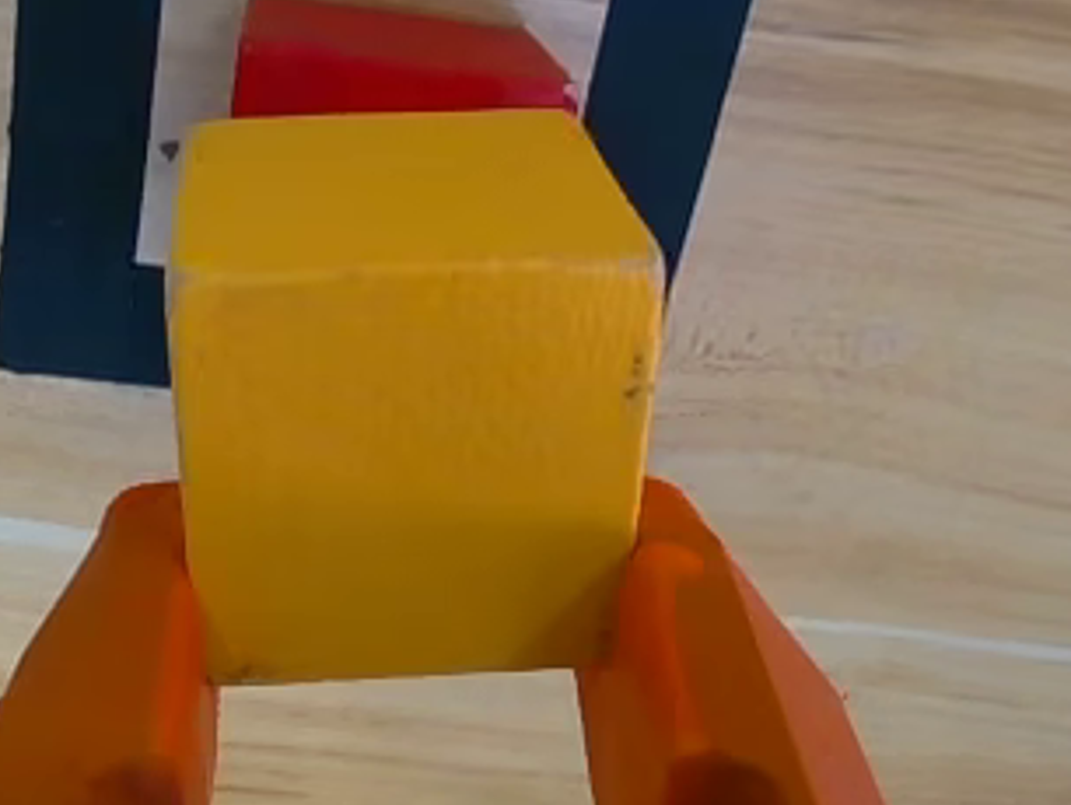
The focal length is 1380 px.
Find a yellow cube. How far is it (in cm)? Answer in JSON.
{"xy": [414, 299], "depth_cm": 11.1}
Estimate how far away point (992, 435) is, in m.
0.224
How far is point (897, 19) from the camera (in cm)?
19.4
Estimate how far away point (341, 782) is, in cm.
25.3
